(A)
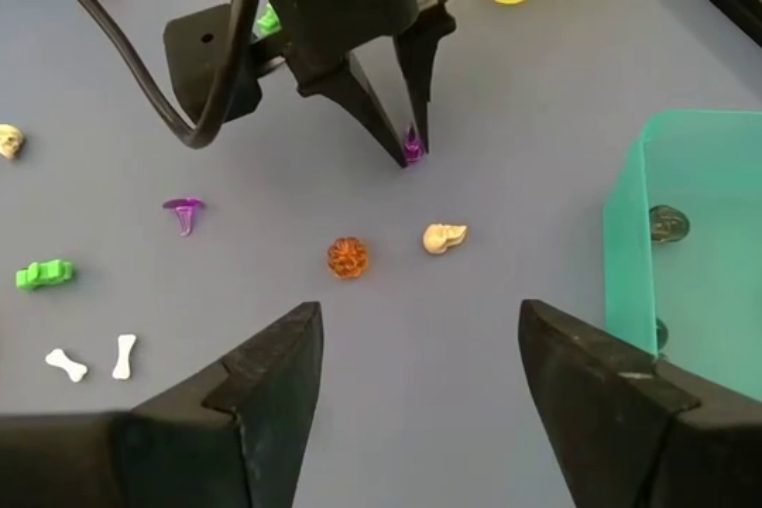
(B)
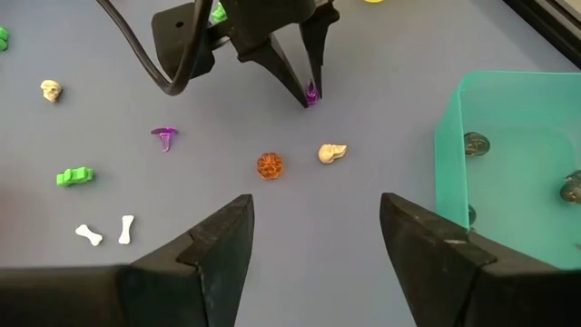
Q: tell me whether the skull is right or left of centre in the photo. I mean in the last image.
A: left
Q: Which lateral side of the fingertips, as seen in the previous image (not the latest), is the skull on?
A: left
